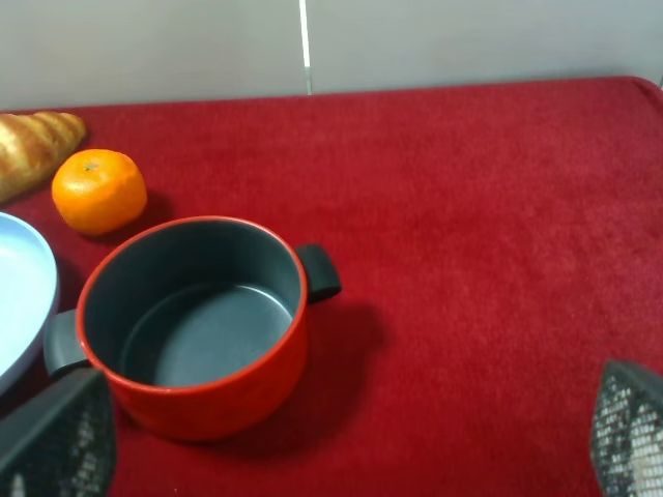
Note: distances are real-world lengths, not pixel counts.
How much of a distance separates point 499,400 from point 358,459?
0.308ft

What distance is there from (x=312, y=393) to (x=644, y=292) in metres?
0.241

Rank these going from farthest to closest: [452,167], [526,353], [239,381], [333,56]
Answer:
[333,56], [452,167], [526,353], [239,381]

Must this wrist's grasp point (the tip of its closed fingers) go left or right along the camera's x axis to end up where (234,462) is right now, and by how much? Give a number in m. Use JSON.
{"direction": "left", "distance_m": 0.059}

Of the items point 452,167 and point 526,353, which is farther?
point 452,167

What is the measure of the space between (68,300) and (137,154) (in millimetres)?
175

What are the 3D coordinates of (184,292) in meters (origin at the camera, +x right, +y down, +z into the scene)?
(-0.102, 0.030, 0.435)

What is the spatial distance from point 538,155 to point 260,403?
339 millimetres

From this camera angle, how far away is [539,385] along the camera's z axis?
39.2cm

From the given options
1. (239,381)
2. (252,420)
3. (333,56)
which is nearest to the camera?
(239,381)

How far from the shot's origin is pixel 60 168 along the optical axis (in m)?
0.507

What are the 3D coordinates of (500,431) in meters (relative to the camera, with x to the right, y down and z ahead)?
(0.098, 0.106, 0.372)

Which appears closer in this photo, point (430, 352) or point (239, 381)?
point (239, 381)

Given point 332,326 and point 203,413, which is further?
point 332,326

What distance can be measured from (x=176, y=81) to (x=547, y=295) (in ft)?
1.350

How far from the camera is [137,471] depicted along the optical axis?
14.26 inches

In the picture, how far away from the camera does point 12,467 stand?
91mm

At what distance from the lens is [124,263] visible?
39.0 cm

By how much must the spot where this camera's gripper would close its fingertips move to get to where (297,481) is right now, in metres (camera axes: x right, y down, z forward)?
(-0.022, 0.100, 0.234)

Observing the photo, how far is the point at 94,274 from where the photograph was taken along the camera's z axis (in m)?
0.372

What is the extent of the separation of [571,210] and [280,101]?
29.6 cm

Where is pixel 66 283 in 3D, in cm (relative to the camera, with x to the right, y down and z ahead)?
(-19.5, 2.5, 46.6)

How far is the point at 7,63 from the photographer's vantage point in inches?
23.97

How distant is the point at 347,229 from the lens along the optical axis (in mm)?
496

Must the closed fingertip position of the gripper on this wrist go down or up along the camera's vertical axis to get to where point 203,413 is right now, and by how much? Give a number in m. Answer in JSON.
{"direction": "down", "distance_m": 0.057}

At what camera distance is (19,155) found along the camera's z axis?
1.714 ft

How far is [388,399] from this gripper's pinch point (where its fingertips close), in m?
0.276
